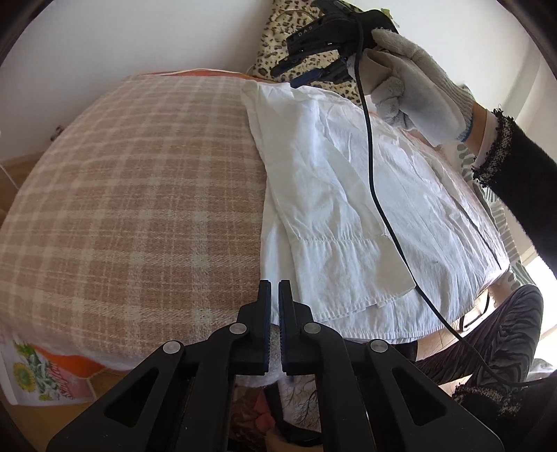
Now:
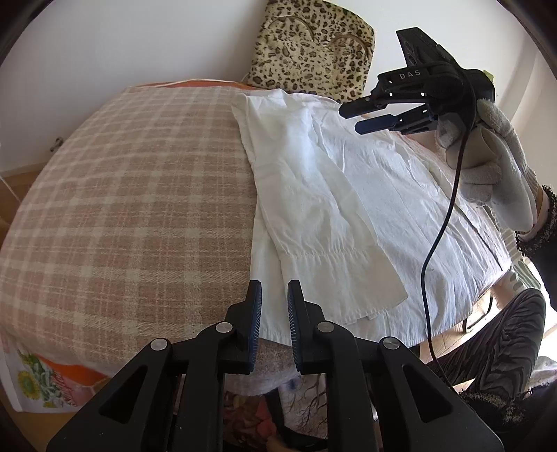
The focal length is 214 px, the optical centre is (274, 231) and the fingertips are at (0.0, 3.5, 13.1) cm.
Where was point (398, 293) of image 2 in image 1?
[405, 283]
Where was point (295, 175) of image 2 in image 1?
[305, 162]
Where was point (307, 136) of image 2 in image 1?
[314, 127]
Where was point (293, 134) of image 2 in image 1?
[303, 123]
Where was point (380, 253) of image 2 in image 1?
[387, 243]
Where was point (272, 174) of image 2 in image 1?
[282, 159]
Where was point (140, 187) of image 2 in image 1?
[145, 170]
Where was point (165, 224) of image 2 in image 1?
[172, 207]
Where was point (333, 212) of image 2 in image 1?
[342, 200]
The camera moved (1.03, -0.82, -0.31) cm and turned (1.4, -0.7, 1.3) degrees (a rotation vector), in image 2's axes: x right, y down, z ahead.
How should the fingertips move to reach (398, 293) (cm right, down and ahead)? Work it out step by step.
Same point in image 1: (405, 283)
Lens distortion: too large to triangulate
Depth by eye ≈ 16.4 cm
Right of the camera ≈ 11.2 cm
Down from the camera ≈ 5.6 cm
Offset = (right, down, depth) - fingertips = (11.2, 5.6, 16.4) - (0.0, 3.5, 13.1) = (11.2, 2.1, 3.3) cm
Between the fingers? no
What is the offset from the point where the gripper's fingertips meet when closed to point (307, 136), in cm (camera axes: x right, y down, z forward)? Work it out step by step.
Same point in image 1: (314, 127)
Lens distortion: too large to triangulate
Depth by eye ≈ 28.8 cm
Right of the camera ≈ 4.8 cm
Down from the camera ≈ -13.8 cm
Offset = (right, down, depth) - fingertips = (4.8, -13.8, 28.8) - (0.0, 3.5, 13.1) = (4.8, -17.3, 15.7) cm
Between the fingers? no
